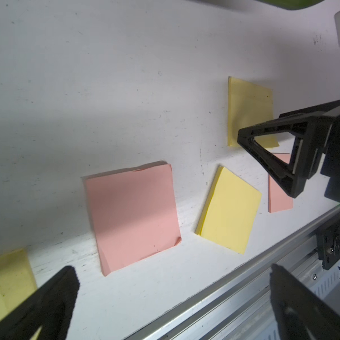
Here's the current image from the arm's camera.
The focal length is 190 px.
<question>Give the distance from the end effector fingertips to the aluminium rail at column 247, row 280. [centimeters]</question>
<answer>19.7 centimeters.</answer>
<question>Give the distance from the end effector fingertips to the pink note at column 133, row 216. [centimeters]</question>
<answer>8.6 centimeters.</answer>
